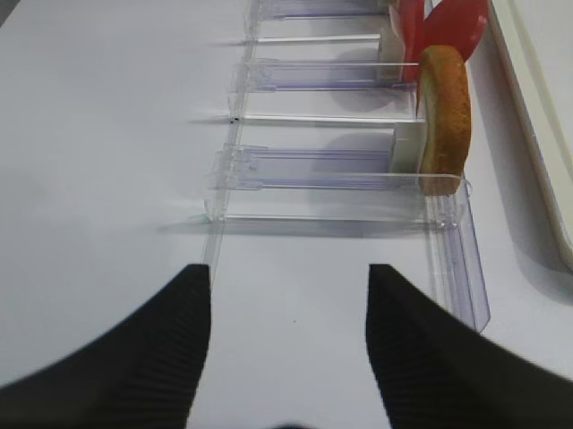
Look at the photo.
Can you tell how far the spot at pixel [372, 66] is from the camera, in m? 0.411 m.
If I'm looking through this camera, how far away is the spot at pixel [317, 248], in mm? 309 mm.
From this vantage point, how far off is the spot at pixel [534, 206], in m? 0.317 m.
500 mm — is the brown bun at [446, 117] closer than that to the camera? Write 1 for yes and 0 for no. 1
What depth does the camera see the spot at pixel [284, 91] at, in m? 0.402 m.
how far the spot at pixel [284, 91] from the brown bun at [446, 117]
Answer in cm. 18.4 cm.
